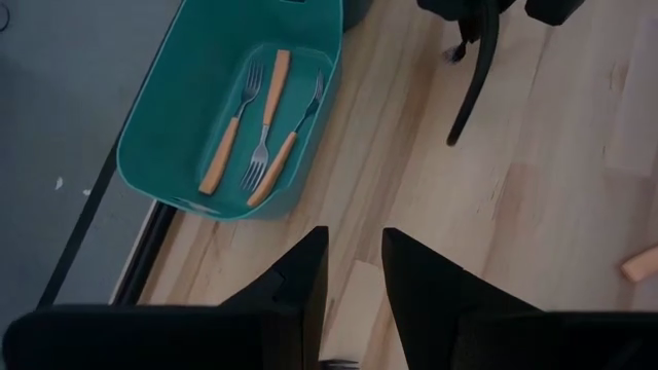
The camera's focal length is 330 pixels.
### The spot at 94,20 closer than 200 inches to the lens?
Yes.

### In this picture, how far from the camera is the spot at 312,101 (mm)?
Its depth is about 443 millimeters.

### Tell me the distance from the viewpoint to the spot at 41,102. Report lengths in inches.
Estimated at 67.1 inches.

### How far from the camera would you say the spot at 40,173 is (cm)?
The camera is 159.0 centimeters from the spot at 40,173.

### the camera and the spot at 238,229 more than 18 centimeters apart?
Yes.

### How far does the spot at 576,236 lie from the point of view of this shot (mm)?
I'd say 350 millimeters.

